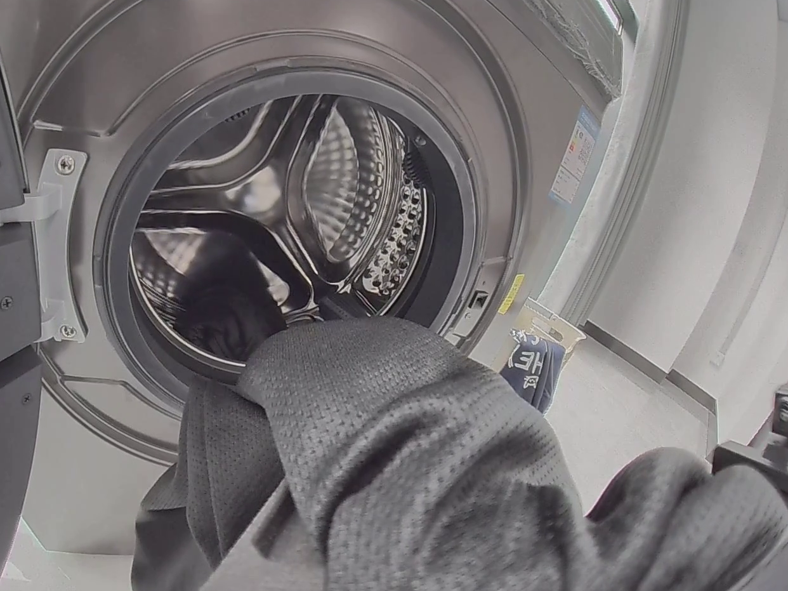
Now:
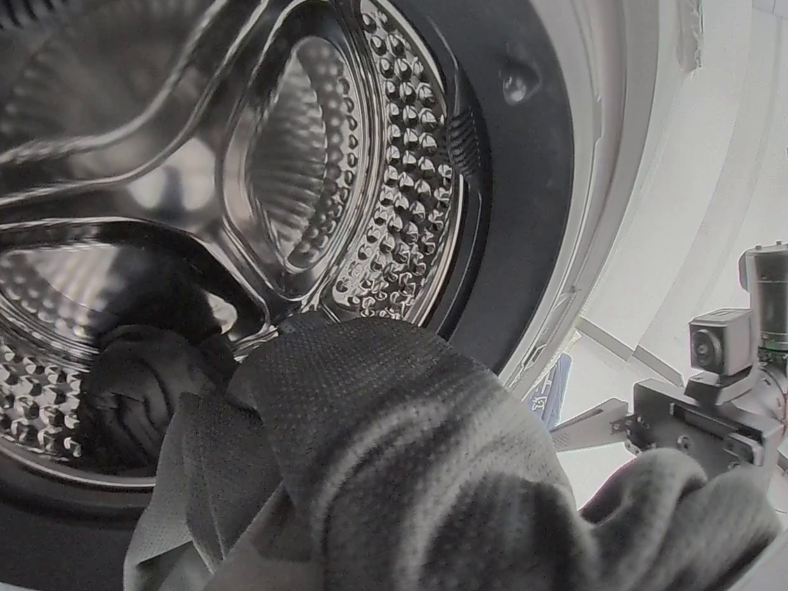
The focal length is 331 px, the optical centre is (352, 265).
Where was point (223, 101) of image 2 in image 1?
[288, 141]
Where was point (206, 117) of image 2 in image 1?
[277, 150]
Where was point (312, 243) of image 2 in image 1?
[348, 243]
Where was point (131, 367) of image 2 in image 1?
[217, 310]
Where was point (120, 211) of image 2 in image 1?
[218, 206]
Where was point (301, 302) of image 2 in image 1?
[338, 285]
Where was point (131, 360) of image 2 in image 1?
[217, 305]
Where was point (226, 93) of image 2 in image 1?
[290, 135]
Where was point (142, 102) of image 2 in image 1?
[237, 140]
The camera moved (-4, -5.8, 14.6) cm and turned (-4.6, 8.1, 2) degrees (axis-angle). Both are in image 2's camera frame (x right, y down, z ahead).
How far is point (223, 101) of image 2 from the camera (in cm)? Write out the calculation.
In image 1: (288, 141)
Lens distortion: too large to triangulate
Depth: about 28.0 cm
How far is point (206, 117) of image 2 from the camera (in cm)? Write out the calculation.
In image 1: (277, 150)
Lens distortion: too large to triangulate
Depth: about 27.7 cm
